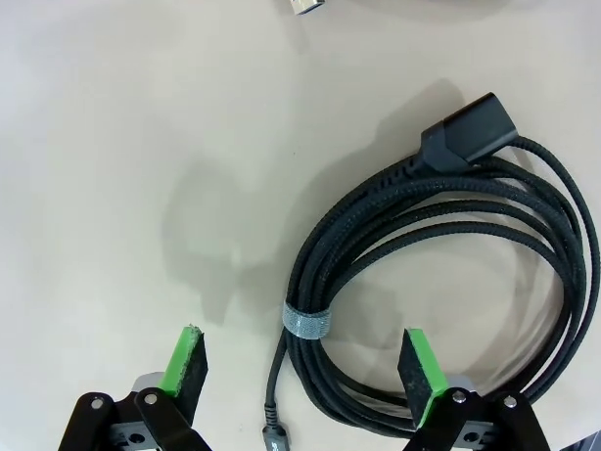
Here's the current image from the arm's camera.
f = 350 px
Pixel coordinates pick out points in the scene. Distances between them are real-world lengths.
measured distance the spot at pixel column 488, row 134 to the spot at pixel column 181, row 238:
126 millimeters
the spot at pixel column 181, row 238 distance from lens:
147 millimeters
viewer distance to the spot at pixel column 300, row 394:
177 millimeters
